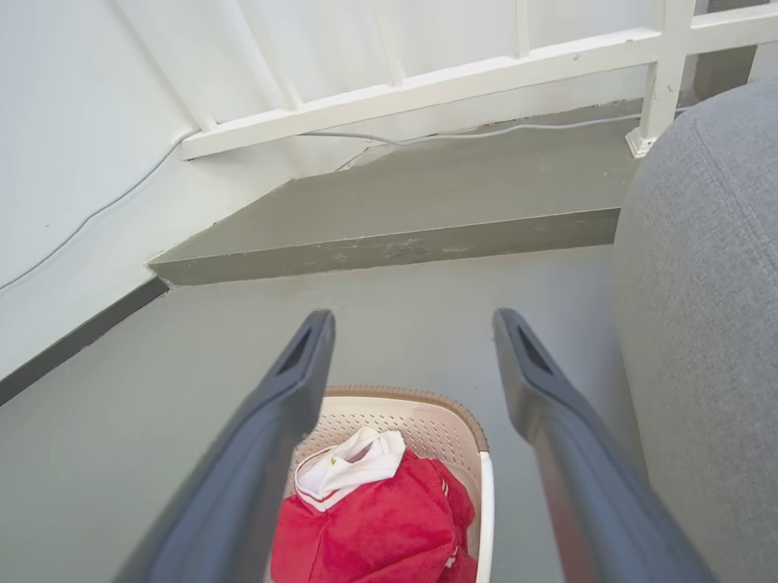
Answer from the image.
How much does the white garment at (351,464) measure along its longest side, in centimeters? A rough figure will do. It measures roughly 12 centimeters.
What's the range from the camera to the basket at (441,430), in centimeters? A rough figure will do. Roughly 42 centimeters.
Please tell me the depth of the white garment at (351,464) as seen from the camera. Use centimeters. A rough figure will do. It's roughly 39 centimeters from the lens.
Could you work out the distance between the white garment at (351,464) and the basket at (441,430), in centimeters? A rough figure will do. About 10 centimeters, straight-line.
